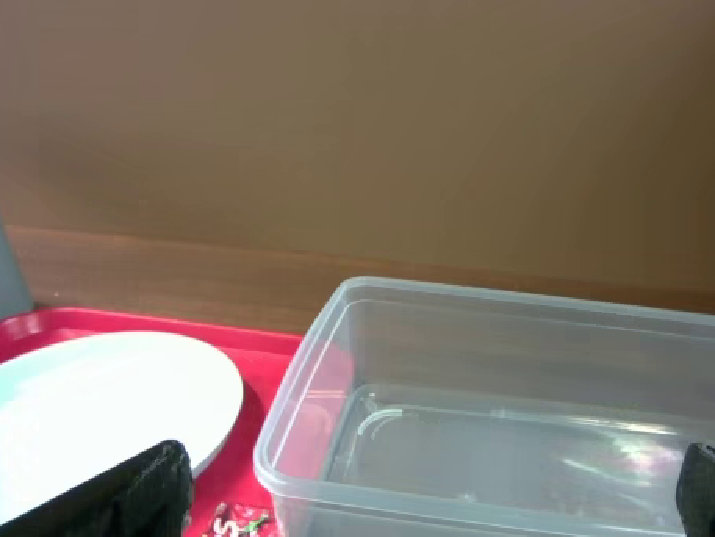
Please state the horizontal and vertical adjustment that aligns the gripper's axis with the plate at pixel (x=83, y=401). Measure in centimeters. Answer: left 24.8 and down 15.3
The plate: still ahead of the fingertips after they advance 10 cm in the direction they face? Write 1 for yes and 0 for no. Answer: 1
